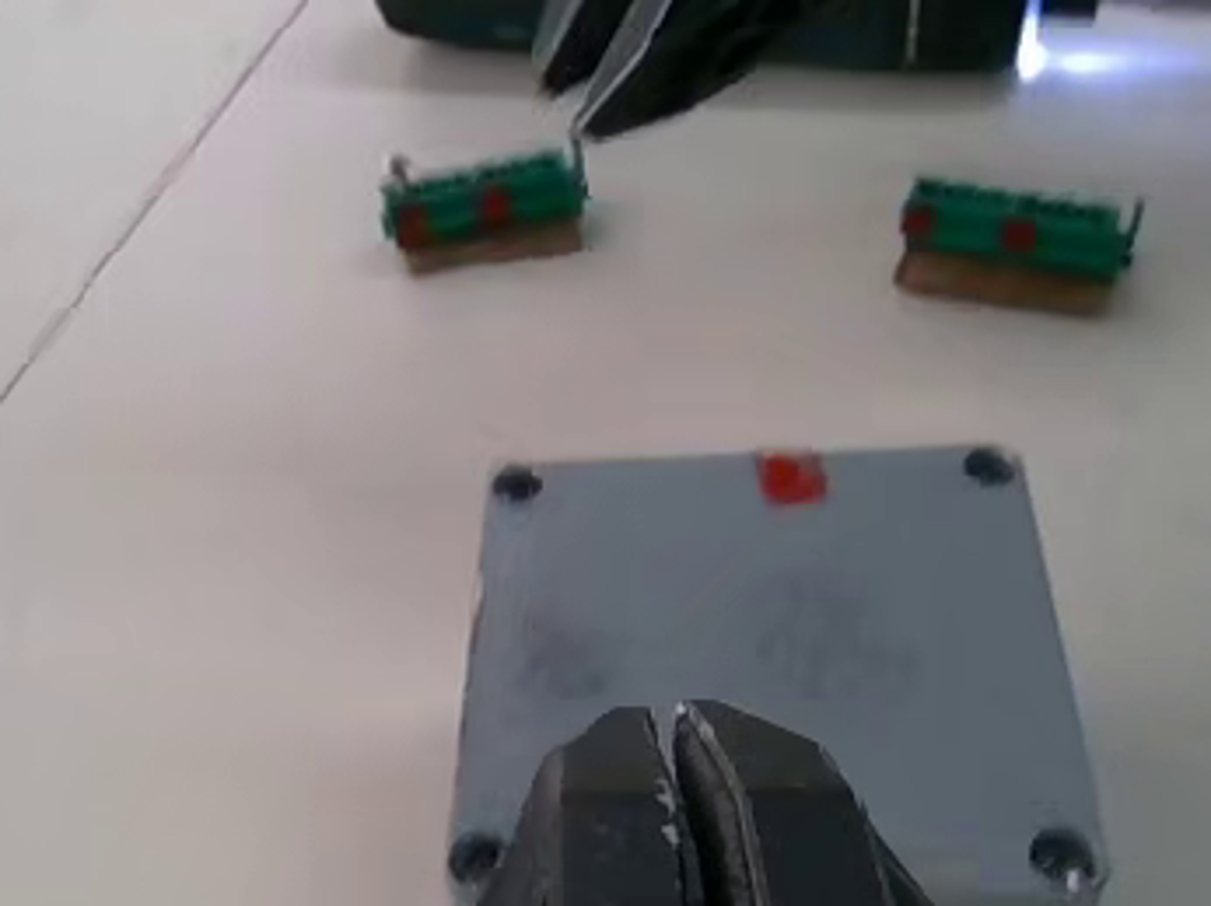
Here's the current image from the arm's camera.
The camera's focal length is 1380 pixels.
Q: Would a ruler show the small green-and-brown terminal block at (978, 243) as wider than 1 centimeter? Return a boolean.
A: true
Q: What is the longest dimension of the small green-and-brown terminal block at (978, 243)?
A: Around 4.5 centimeters long.
